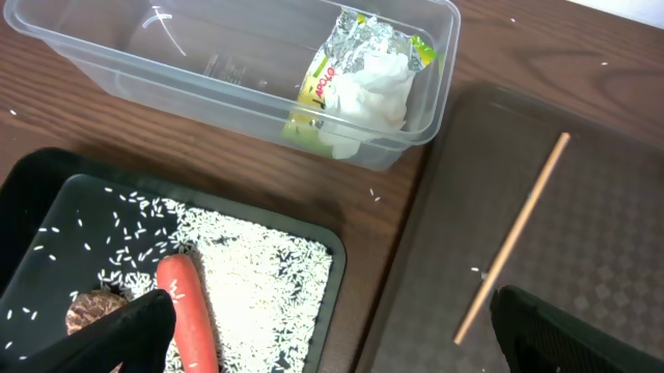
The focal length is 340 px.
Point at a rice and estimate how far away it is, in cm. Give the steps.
Pixel: (259, 275)
Edges: (217, 347), (251, 222)
Size in pixels = √((251 - 217)² + (347 - 222)²) = 130 px
Real size ≈ 10.5 cm
Depth = focal length × real size / size in pixels = 340 × 10.5 / 130 = 27.5 cm
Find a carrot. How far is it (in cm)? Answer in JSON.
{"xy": [187, 310], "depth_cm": 25.2}
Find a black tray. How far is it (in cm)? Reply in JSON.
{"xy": [43, 197], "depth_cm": 28.1}
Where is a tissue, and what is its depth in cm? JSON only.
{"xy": [369, 84], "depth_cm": 27.2}
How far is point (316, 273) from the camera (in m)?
0.293
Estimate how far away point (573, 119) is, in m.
0.357
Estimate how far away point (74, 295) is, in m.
0.272
